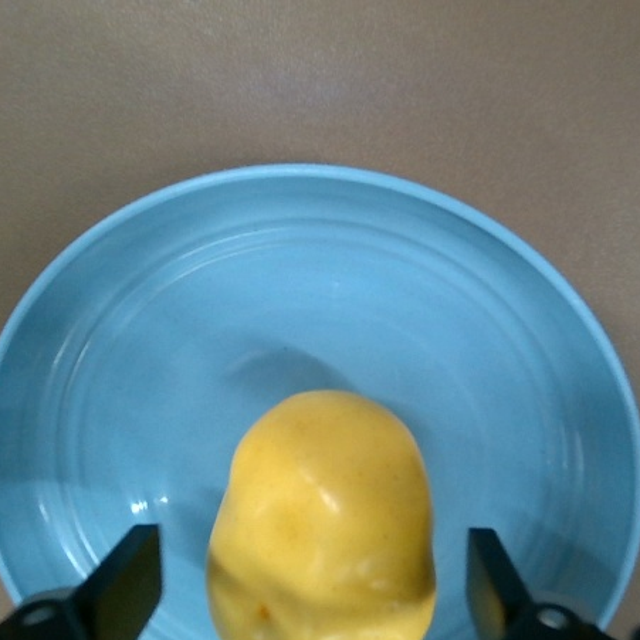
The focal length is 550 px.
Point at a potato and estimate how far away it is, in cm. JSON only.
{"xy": [324, 554], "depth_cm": 13.0}
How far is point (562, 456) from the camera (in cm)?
16.4
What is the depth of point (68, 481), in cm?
17.5
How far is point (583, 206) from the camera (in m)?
0.16
